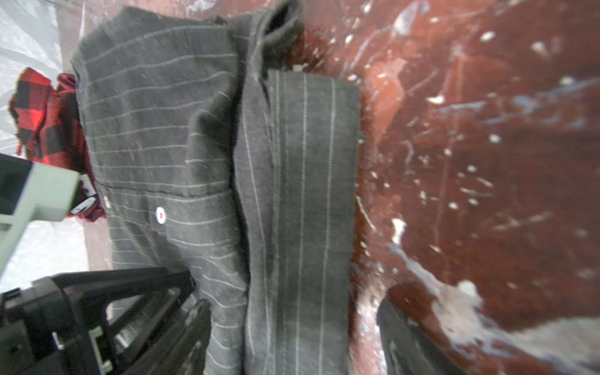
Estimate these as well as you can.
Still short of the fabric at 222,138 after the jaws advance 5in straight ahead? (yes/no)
No
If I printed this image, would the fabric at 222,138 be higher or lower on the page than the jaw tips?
Higher
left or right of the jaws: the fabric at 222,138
left
